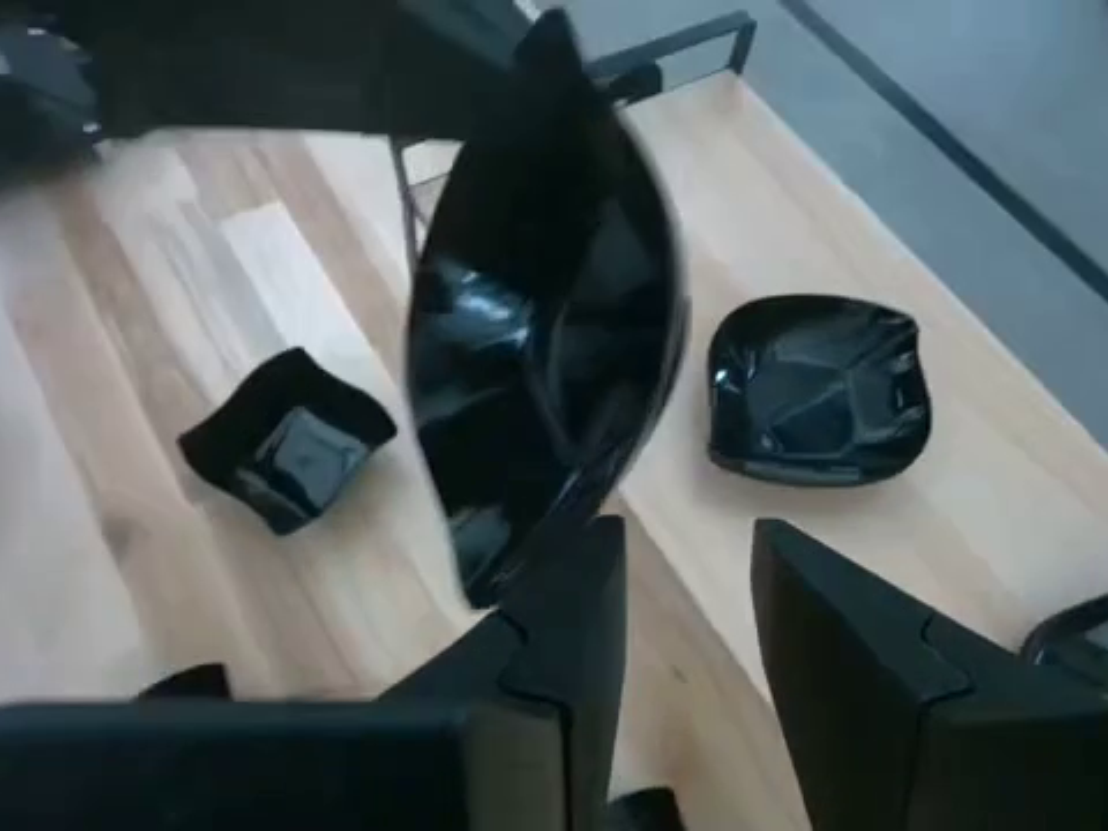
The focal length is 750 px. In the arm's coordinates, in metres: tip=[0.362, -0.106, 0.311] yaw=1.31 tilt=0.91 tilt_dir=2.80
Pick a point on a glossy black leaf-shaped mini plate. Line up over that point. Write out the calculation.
Glossy black leaf-shaped mini plate: at (820, 402)
Where the gripper would land: (576, 774)
Error right in the image ≈ 0.081 m
Error up in the image ≈ 0.114 m
Image right, in the arm's axes = (cos(yaw), sin(yaw)) = (cos(1.31), sin(1.31)) = (0.258, 0.966)
Image up, in the arm's axes = (-sin(yaw), cos(yaw)) = (-0.966, 0.258)
Move = error right × image right + error up × image up = 0.081 × (0.258, 0.966) + 0.114 × (-0.966, 0.258) = (-0.089, 0.108) m
Target = tip + move = (0.362, -0.106) + (-0.089, 0.108) = (0.273, 0.002) m
Length of the move = √((-0.089)² + 0.108²) = 0.140 m
Already lined up (within 0.02 m)? 0.140 ≥ 0.02, so no
